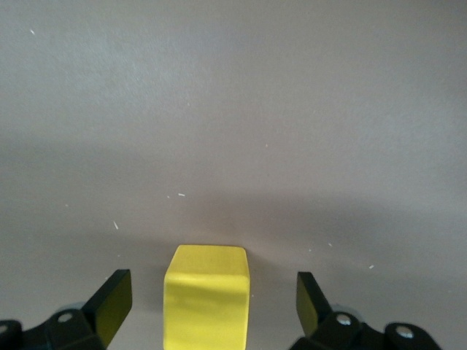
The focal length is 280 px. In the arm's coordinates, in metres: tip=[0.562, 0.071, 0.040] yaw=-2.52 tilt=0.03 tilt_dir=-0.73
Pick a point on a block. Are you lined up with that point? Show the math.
Block: at (206, 281)
Spot straight below the gripper: (216, 277)
Gap right in the image ≈ -0.006 m
Gap up in the image ≈ -0.001 m
Image right, in the arm's axes = (cos(yaw), sin(yaw)) = (cos(-2.52), sin(-2.52)) = (-0.813, -0.582)
Image up, in the arm's axes = (-sin(yaw), cos(yaw)) = (0.582, -0.813)
Move = gap right × image right + gap up × image up = -0.006 × (-0.813, -0.582) + (-0.001) × (0.582, -0.813) = (0.004, 0.004) m
Target = tip + move = (0.562, 0.071) + (0.004, 0.004) = (0.566, 0.075) m
Distance to move = √(0.004² + 0.004²) = 0.006 m
Lined up (within 0.02 m)? 0.006 < 0.02, so yes
